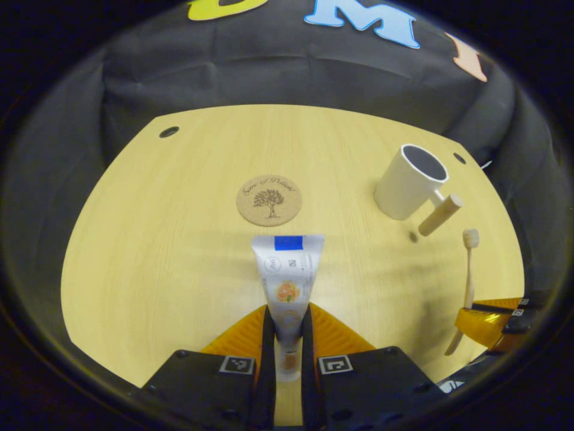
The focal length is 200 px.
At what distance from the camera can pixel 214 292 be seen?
0.20m

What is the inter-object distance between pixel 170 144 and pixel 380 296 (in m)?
0.55

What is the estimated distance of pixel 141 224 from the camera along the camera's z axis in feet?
0.84

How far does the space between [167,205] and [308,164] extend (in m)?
0.26

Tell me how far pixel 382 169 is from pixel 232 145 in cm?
31.6

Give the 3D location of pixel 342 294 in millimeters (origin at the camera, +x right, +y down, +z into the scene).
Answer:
(67, 108, 207)

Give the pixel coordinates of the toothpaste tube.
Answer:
(287, 281)

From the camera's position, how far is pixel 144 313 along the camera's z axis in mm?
174

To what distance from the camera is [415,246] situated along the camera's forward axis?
0.24m

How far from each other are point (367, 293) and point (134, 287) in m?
0.33

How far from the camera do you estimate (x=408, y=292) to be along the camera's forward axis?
203mm

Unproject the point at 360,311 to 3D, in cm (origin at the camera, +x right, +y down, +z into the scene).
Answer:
(9.0, 13.2, 19.3)

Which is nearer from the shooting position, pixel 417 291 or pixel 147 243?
pixel 417 291

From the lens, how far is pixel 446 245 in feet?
0.80

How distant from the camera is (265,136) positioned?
39.2cm

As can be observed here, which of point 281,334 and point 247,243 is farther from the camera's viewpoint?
point 247,243

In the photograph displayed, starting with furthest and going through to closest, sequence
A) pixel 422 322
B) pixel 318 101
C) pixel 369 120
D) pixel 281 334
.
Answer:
1. pixel 318 101
2. pixel 369 120
3. pixel 422 322
4. pixel 281 334

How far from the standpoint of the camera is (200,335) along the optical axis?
16.9cm
